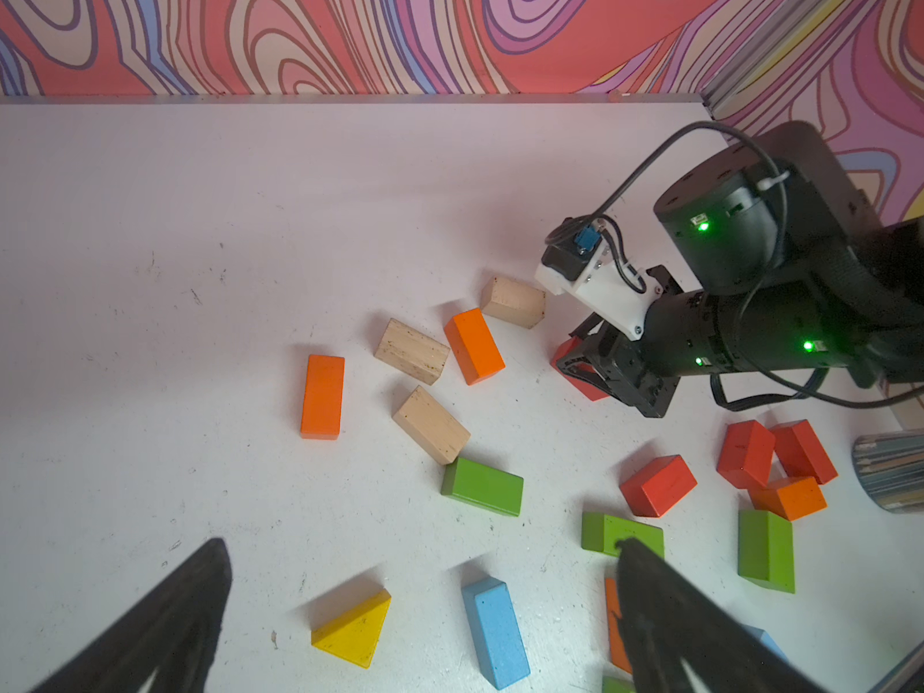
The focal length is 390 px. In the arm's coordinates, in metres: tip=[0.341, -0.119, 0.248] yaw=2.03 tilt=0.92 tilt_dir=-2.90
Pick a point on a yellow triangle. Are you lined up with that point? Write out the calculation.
Yellow triangle: at (347, 636)
Spot straight below the gripper: (338, 536)
Error right in the image: about 0.009 m
Error up in the image: about -0.057 m
Image right, in the arm's axes = (cos(yaw), sin(yaw)) = (cos(2.03), sin(2.03)) = (-0.443, 0.896)
Image up, in the arm's axes = (-sin(yaw), cos(yaw)) = (-0.896, -0.443)
Move = error right * image right + error up * image up = 0.009 * (-0.443, 0.896) + (-0.057) * (-0.896, -0.443) = (0.047, 0.033) m
Target = tip + move = (0.341, -0.119) + (0.047, 0.033) = (0.388, -0.086) m
Distance to move = sqrt(0.047^2 + 0.033^2) = 0.057 m
Lined up (within 0.02 m)? 0.057 >= 0.02, so no
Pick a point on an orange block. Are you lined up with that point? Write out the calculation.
Orange block: at (479, 357)
Spot straight below the gripper: (338, 536)
Error right in the image: about 0.114 m
Error up in the image: about 0.139 m
Image right, in the arm's axes = (cos(yaw), sin(yaw)) = (cos(2.03), sin(2.03)) = (-0.443, 0.896)
Image up, in the arm's axes = (-sin(yaw), cos(yaw)) = (-0.896, -0.443)
Move = error right * image right + error up * image up = 0.114 * (-0.443, 0.896) + 0.139 * (-0.896, -0.443) = (-0.175, 0.041) m
Target = tip + move = (0.341, -0.119) + (-0.175, 0.041) = (0.166, -0.078) m
Distance to move = sqrt((-0.175)^2 + 0.041^2) = 0.180 m
Lined up (within 0.02 m)? 0.180 >= 0.02, so no
